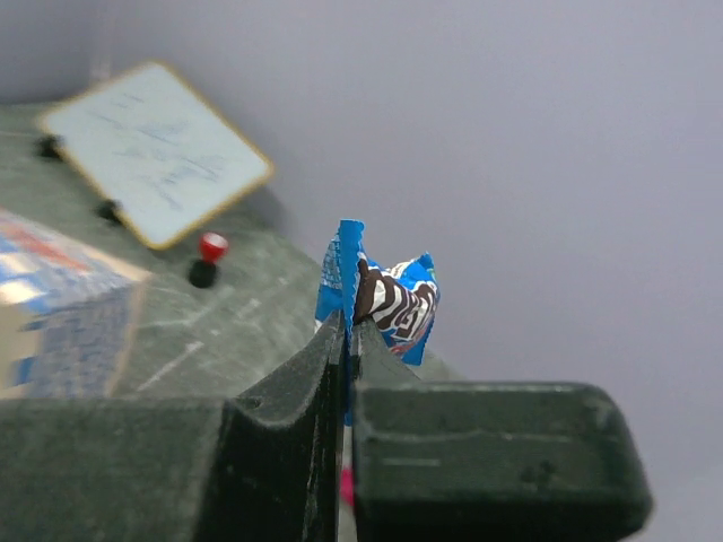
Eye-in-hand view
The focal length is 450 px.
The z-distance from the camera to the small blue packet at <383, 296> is 14.5 cm.
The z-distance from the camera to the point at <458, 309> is 70.0 cm.
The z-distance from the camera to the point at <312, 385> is 8.3 cm.
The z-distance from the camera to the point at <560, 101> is 52.7 cm.
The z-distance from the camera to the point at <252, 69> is 68.7 cm.
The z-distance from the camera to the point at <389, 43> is 58.4 cm.
